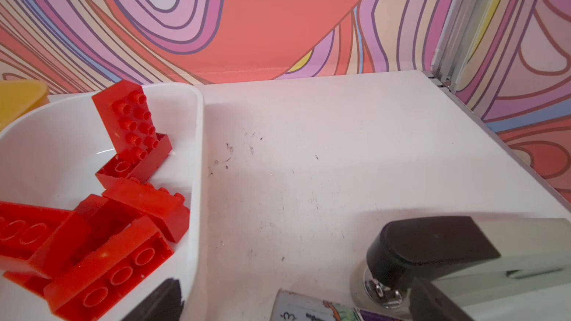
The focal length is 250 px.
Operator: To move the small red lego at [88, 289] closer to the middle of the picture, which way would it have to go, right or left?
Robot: Right.
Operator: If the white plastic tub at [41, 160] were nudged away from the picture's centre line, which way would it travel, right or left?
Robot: Left.
